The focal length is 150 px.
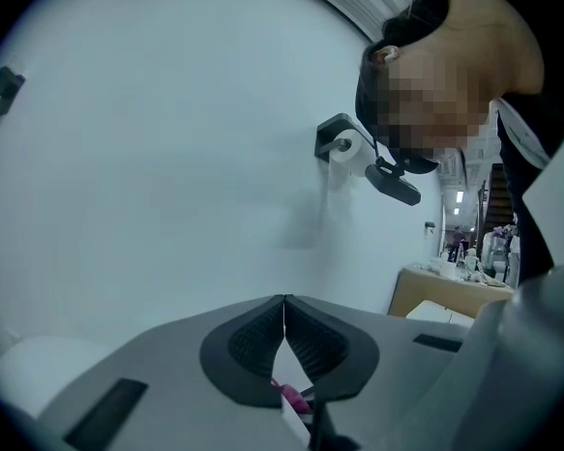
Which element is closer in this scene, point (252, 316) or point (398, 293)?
point (252, 316)

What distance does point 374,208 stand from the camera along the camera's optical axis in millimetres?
548

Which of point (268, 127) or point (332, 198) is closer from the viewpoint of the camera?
point (268, 127)

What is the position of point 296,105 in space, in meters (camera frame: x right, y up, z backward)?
(0.040, 0.328, -0.333)

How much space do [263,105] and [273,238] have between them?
1.042ft

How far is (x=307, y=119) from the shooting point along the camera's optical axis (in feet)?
1.16

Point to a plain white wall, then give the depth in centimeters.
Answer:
(168, 149), 20.8 centimeters

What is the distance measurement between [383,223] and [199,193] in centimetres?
71.7

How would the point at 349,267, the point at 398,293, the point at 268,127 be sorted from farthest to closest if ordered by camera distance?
1. the point at 398,293
2. the point at 349,267
3. the point at 268,127

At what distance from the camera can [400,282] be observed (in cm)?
76.8

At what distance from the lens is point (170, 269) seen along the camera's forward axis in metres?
0.23

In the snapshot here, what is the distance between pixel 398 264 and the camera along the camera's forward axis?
2.507ft

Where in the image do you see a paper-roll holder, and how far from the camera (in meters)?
(338, 125), 0.320 meters

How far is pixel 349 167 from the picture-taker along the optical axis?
1.099 ft

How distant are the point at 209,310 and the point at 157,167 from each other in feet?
0.96

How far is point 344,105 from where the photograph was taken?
0.43 meters

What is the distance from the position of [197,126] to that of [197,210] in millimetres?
167

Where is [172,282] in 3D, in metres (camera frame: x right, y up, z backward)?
(-0.204, -0.107, -0.227)

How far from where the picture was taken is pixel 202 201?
0.25 m
